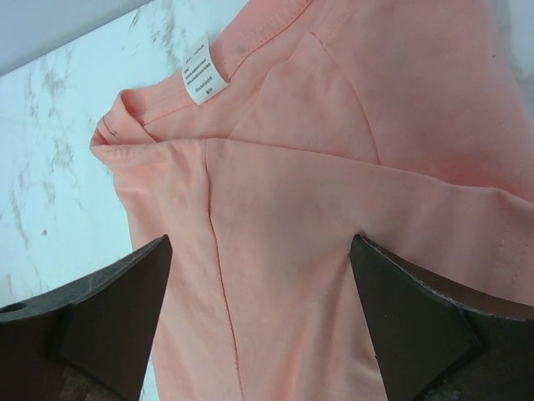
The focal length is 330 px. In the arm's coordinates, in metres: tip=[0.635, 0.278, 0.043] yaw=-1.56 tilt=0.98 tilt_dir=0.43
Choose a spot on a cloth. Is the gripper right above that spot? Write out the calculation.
Cloth: pixel (284, 192)
Going straight down, the gripper lands at: (278, 242)
Gap right in the picture ≈ 0.003 m
Gap up in the picture ≈ 0.025 m
Picture right, in the arm's axes = (cos(yaw), sin(yaw)) = (cos(-1.56), sin(-1.56)) = (0.011, -1.000)
Picture up, in the arm's axes = (-sin(yaw), cos(yaw)) = (1.000, 0.011)
Move = gap right × picture right + gap up × picture up = 0.003 × (0.011, -1.000) + 0.025 × (1.000, 0.011) = (0.025, -0.003) m
New position = tip + move = (0.635, 0.278) + (0.025, -0.003) = (0.660, 0.275) m
Distance to move = √(0.025² + (-0.003)²) = 0.025 m
Lined up (within 0.02 m)? 0.025 ≥ 0.02, so no
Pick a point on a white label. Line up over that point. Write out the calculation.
White label: pixel (205, 77)
Going straight down, the gripper lands at: (278, 242)
Gap right in the picture ≈ -0.045 m
Gap up in the picture ≈ 0.090 m
Picture right, in the arm's axes = (cos(yaw), sin(yaw)) = (cos(-1.56), sin(-1.56)) = (0.011, -1.000)
Picture up, in the arm's axes = (-sin(yaw), cos(yaw)) = (1.000, 0.011)
Move = gap right × picture right + gap up × picture up = -0.045 × (0.011, -1.000) + 0.090 × (1.000, 0.011) = (0.090, 0.046) m
New position = tip + move = (0.635, 0.278) + (0.090, 0.046) = (0.725, 0.324) m
Distance to move = √(0.090² + 0.046²) = 0.101 m
Lined up before the move (within 0.02 m)? 0.101 ≥ 0.02, so no
